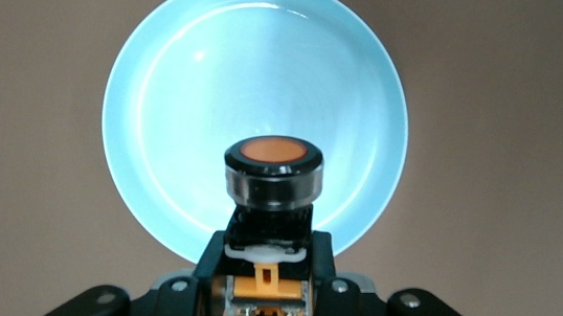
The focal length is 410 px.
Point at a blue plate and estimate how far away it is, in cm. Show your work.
Position in the image: (246, 55)
Edges: (103, 126), (404, 106)
Span in the image = √((404 − 103)² + (126 − 106)²) = 302 px
Real span ≈ 18.4 cm
Depth = focal length × real span / span in the image = 410 × 18.4 / 302 = 25.0 cm
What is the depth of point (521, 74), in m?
0.26
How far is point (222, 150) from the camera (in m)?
0.26
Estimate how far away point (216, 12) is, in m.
0.25
